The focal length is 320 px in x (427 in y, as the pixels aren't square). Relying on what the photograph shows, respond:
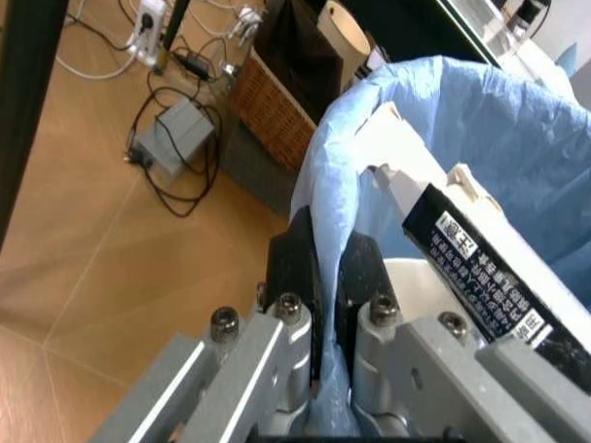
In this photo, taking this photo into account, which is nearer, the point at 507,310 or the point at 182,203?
the point at 507,310

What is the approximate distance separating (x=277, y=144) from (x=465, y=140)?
98.1 cm

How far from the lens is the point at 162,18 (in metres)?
1.093

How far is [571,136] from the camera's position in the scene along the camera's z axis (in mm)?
170

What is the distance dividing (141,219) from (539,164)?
3.024ft

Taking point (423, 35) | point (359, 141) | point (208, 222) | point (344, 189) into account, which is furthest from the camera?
point (208, 222)

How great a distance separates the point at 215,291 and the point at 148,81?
2.106 ft

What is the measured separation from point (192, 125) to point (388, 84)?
105.5 cm

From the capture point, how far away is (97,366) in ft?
2.257

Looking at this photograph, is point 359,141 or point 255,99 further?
point 255,99

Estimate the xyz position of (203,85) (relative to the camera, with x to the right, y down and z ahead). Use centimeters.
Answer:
(-37.5, -42.0, 128.7)

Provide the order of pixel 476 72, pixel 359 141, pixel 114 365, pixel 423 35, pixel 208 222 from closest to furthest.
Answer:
pixel 359 141 → pixel 476 72 → pixel 423 35 → pixel 114 365 → pixel 208 222

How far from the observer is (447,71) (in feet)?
0.540

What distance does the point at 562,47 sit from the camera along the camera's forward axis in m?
2.322

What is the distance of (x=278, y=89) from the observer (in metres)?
1.020

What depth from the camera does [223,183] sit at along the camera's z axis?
3.685 ft

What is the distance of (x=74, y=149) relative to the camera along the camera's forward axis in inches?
34.09

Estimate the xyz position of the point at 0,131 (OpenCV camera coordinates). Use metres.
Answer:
(-0.379, -0.086, 0.395)

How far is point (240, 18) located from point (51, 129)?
107.7cm

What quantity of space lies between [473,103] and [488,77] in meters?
0.012

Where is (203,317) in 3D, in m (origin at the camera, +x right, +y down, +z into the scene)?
(-0.257, 0.205, 0.877)

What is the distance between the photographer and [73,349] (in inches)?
26.63

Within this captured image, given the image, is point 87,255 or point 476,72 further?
point 87,255
